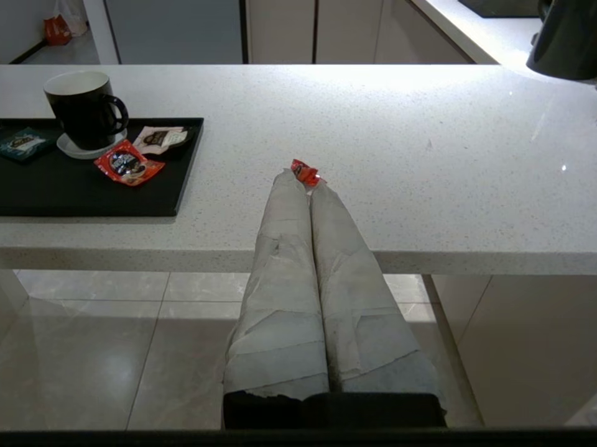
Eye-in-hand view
nearest pick (the spot at x=71, y=351, the spot at x=229, y=93): The spot at x=229, y=93
nearest pick (the spot at x=122, y=399, the spot at x=102, y=115): The spot at x=102, y=115
nearest pick (the spot at x=53, y=277, the spot at x=422, y=212): The spot at x=422, y=212
Euclidean the spot at x=53, y=277–the spot at x=71, y=351: 36.1 centimeters
the spot at x=229, y=93 to the spot at x=122, y=399 dist: 95.9 centimeters
